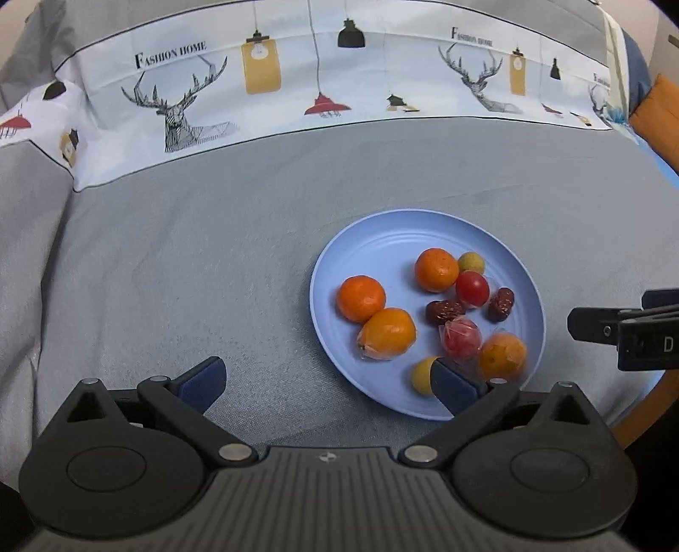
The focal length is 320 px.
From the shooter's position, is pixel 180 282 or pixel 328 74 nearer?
pixel 180 282

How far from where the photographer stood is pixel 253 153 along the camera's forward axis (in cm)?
40.2

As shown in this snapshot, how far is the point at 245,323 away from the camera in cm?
24.7

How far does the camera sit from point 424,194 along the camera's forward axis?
13.71 inches

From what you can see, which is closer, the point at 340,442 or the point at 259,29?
the point at 340,442

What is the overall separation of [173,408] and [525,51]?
3.046 feet

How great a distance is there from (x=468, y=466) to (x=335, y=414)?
0.16 meters

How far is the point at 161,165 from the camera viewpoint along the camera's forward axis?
15.52 inches

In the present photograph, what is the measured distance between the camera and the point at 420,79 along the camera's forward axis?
20.58 inches

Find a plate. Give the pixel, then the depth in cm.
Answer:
(340,272), 26.7 cm

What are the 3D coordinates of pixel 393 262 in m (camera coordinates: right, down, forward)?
(0.056, -0.019, 0.281)

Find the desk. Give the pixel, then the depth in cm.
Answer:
(191, 255), 29.1 cm

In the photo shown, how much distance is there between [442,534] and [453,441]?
0.094 ft

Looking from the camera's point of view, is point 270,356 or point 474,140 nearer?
point 270,356

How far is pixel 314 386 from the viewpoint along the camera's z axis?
217 mm

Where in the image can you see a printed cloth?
(297, 85)

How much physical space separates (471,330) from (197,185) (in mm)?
346

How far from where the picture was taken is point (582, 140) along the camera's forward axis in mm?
512

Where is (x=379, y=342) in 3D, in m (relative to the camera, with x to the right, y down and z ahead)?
(0.033, 0.041, 0.211)

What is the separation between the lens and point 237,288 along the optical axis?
269 mm
